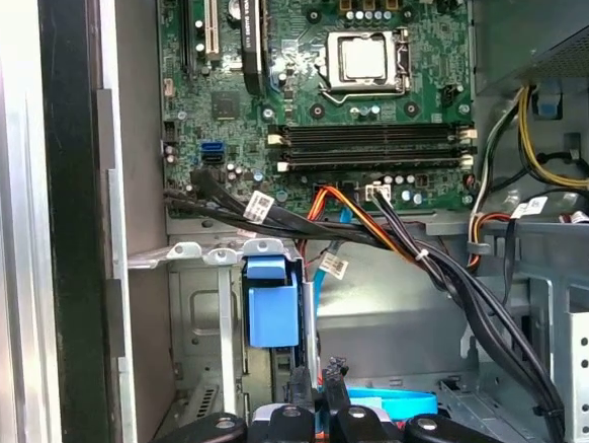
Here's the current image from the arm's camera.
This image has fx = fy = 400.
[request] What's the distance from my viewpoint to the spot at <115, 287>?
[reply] About 16.0 cm.
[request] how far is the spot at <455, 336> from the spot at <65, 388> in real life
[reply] About 29.9 cm.
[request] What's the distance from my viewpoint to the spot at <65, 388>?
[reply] About 15.4 cm.
